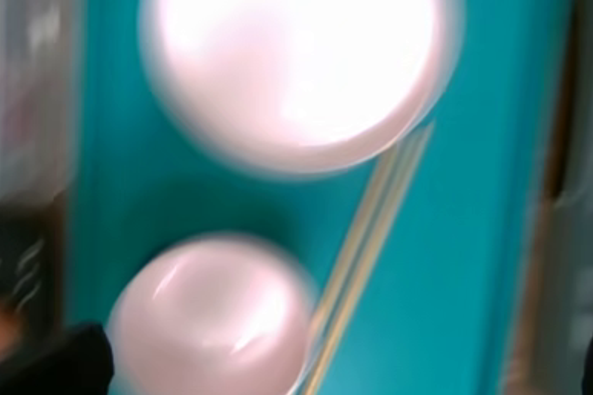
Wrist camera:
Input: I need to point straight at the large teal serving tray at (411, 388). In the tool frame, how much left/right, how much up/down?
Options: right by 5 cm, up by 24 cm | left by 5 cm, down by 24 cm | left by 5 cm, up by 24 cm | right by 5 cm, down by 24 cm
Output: right by 5 cm, down by 24 cm
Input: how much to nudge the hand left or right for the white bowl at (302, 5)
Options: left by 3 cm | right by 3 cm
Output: left by 3 cm
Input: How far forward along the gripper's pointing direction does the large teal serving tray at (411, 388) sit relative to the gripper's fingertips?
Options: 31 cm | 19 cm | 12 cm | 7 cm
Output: 19 cm
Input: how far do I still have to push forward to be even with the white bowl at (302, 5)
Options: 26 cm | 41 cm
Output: 26 cm
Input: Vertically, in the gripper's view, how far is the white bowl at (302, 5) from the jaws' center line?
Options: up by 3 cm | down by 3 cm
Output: up by 3 cm
